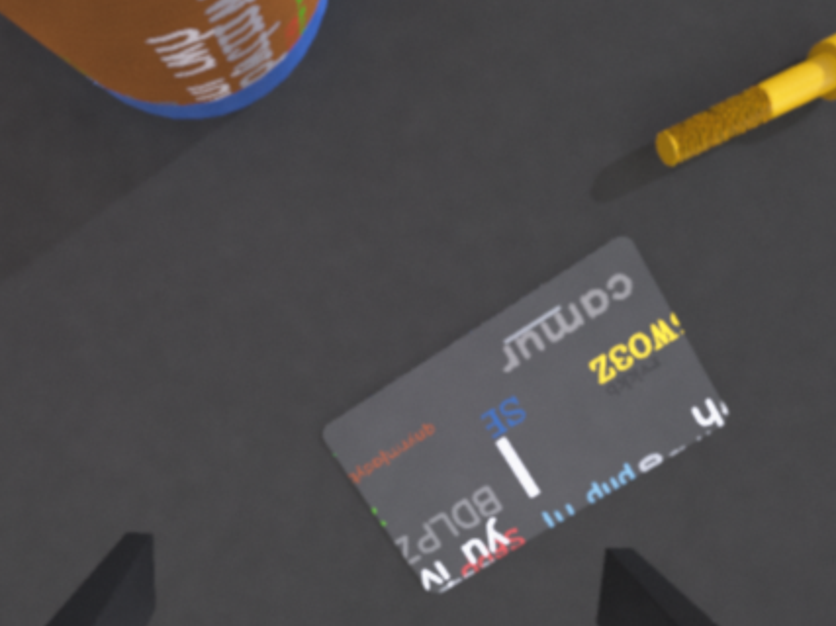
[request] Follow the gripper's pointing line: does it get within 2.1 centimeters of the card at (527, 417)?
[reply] No.
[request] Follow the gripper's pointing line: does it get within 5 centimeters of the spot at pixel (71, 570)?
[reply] No.
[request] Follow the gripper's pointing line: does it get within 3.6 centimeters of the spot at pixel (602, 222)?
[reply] No.
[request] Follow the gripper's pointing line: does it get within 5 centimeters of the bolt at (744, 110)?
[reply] No.
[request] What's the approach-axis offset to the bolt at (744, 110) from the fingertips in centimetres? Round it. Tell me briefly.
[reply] 3 centimeters forward.
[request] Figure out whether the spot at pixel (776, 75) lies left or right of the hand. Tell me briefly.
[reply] Right, judging by the image.
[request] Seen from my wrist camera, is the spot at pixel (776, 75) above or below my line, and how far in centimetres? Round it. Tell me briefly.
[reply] I'd say 10 centimeters up.
